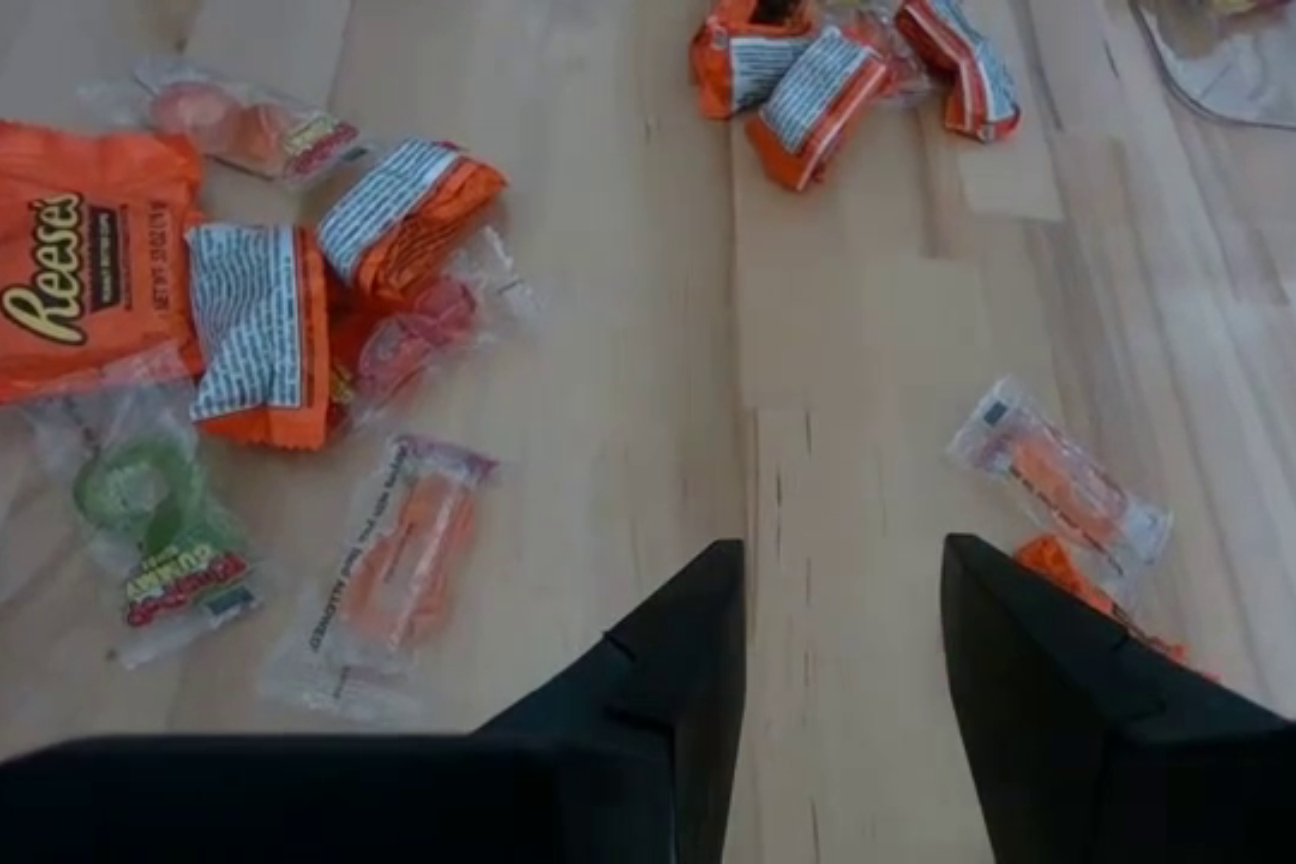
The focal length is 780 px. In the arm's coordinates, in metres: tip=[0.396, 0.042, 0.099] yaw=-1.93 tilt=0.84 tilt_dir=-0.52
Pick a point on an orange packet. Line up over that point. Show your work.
Orange packet: at (85, 200)
Going straight down, the gripper lands at: (718, 688)
Offset right in the picture ≈ -0.180 m
Offset up in the picture ≈ 0.120 m
Picture right, in the arm's axes = (cos(yaw), sin(yaw)) = (cos(-1.93), sin(-1.93)) = (-0.352, -0.936)
Picture up, in the arm's axes = (-sin(yaw), cos(yaw)) = (0.936, -0.352)
Move = offset right * picture right + offset up * picture up = -0.180 * (-0.352, -0.936) + 0.120 * (0.936, -0.352) = (0.176, 0.126) m
New position = tip + move = (0.396, 0.042) + (0.176, 0.126) = (0.572, 0.168) m
Distance to move = sqrt(0.176^2 + 0.126^2) = 0.216 m
Lined up already (within 0.02 m)? 0.216 >= 0.02, so no
